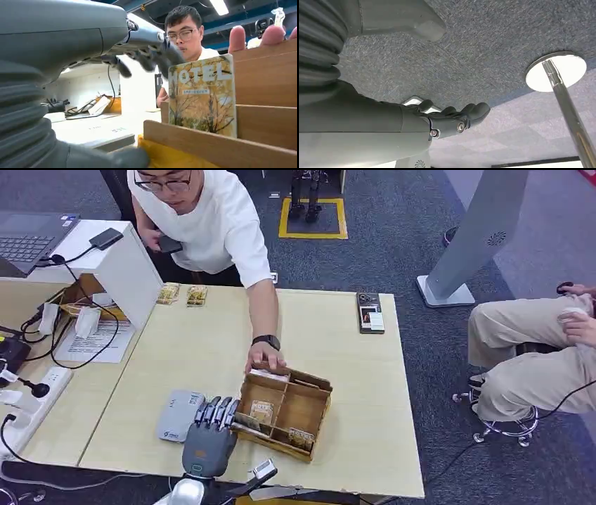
What depth does the camera see the point at 79,109 at? -> The point at 79,109 sits about 649 millimeters away.
